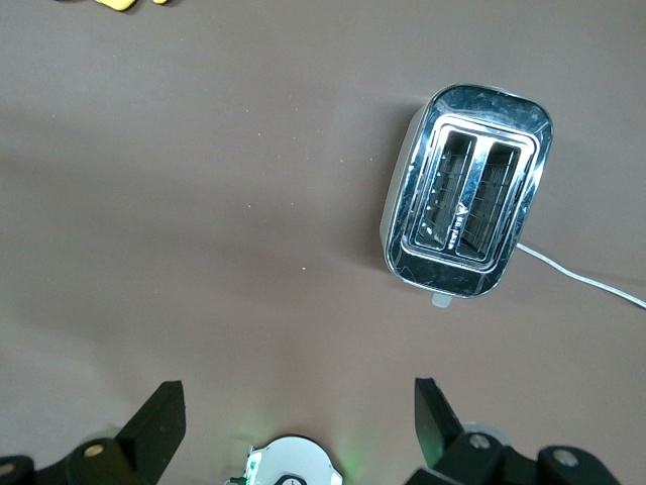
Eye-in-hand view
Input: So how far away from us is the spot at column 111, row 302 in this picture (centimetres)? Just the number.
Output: 72.5
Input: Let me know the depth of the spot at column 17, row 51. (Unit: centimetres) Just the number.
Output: 64.1
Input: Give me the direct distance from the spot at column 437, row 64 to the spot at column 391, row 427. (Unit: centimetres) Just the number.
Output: 63.6
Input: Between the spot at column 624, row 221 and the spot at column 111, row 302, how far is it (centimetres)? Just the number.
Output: 89.2
